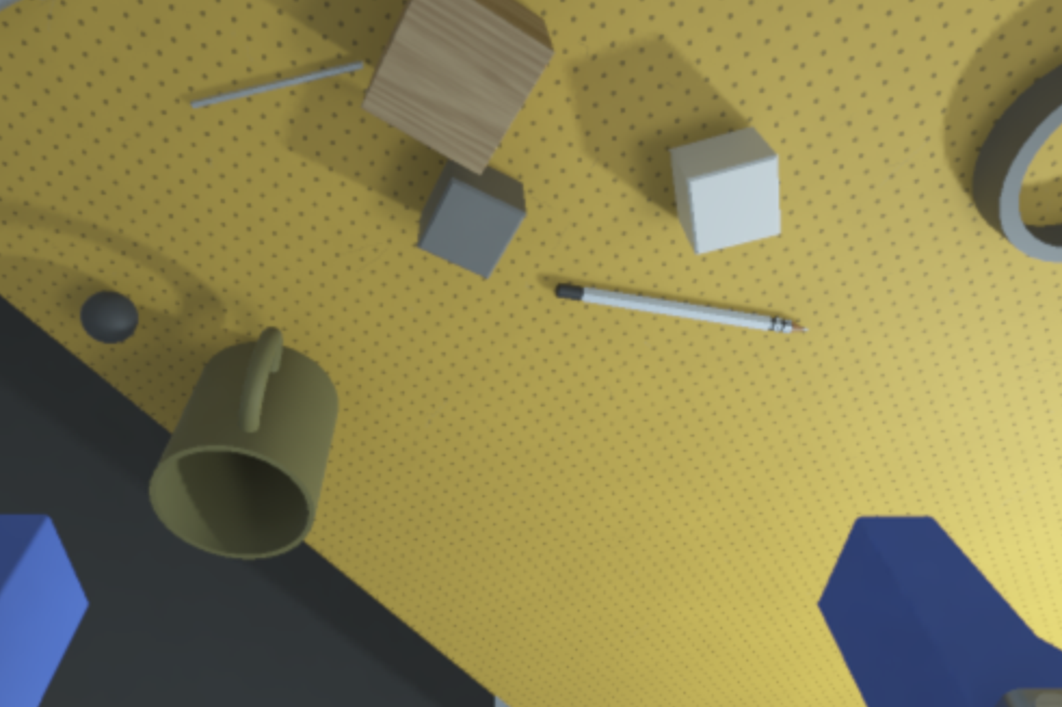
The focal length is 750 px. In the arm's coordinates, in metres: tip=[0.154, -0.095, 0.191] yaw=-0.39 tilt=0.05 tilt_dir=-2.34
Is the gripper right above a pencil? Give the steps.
Pencil: pixel (675, 308)
Spot straight below the gripper: (466, 63)
Gap right in the image: about 0.111 m
Gap up in the image: about -0.131 m
Image right, in the arm's axes = (cos(yaw), sin(yaw)) = (cos(-0.39), sin(-0.39)) = (0.925, -0.380)
Image up, in the arm's axes = (-sin(yaw), cos(yaw)) = (0.380, 0.925)
Move = gap right * image right + gap up * image up = 0.111 * (0.925, -0.380) + (-0.131) * (0.380, 0.925) = (0.053, -0.163) m
New position = tip + move = (0.154, -0.095) + (0.053, -0.163) = (0.207, -0.258) m
Length of the move = sqrt(0.053^2 + (-0.163)^2) = 0.171 m
Lined up (within 0.02 m)? 0.171 >= 0.02, so no
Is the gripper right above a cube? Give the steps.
Cube: pixel (457, 63)
Spot straight below the gripper: (466, 63)
Gap right in the image: about -0.003 m
Gap up in the image: about 0.000 m
Image right, in the arm's axes = (cos(yaw), sin(yaw)) = (cos(-0.39), sin(-0.39)) = (0.925, -0.380)
Image up, in the arm's axes = (-sin(yaw), cos(yaw)) = (0.380, 0.925)
Move = gap right * image right + gap up * image up = -0.003 * (0.925, -0.380) + 0.000 * (0.380, 0.925) = (-0.003, 0.001) m
New position = tip + move = (0.154, -0.095) + (-0.003, 0.001) = (0.151, -0.094) m
Length of the move = sqrt((-0.003)^2 + 0.001^2) = 0.003 m
Lined up (within 0.02 m)? 0.003 < 0.02, so yes
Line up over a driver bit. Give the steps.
Driver bit: pixel (277, 85)
Spot straight below the gripper: (466, 63)
Gap right in the image: about -0.083 m
Gap up in the image: about -0.022 m
Image right, in the arm's axes = (cos(yaw), sin(yaw)) = (cos(-0.39), sin(-0.39)) = (0.925, -0.380)
Image up, in the arm's axes = (-sin(yaw), cos(yaw)) = (0.380, 0.925)
Move = gap right * image right + gap up * image up = -0.083 * (0.925, -0.380) + (-0.022) * (0.380, 0.925) = (-0.085, 0.011) m
New position = tip + move = (0.154, -0.095) + (-0.085, 0.011) = (0.069, -0.084) m
Length of the move = sqrt((-0.085)^2 + 0.011^2) = 0.086 m
Lined up already (within 0.02 m)? 0.086 >= 0.02, so no
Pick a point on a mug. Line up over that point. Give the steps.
Mug: pixel (239, 485)
Spot straight below the gripper: (466, 63)
Gap right in the image: about -0.130 m
Gap up in the image: about -0.235 m
Image right, in the arm's axes = (cos(yaw), sin(yaw)) = (cos(-0.39), sin(-0.39)) = (0.925, -0.380)
Image up, in the arm's axes = (-sin(yaw), cos(yaw)) = (0.380, 0.925)
Move = gap right * image right + gap up * image up = -0.130 * (0.925, -0.380) + (-0.235) * (0.380, 0.925) = (-0.210, -0.168) m
New position = tip + move = (0.154, -0.095) + (-0.210, -0.168) = (-0.056, -0.263) m
Length of the move = sqrt((-0.210)^2 + (-0.168)^2) = 0.269 m
Lined up already (within 0.02 m)? 0.269 >= 0.02, so no
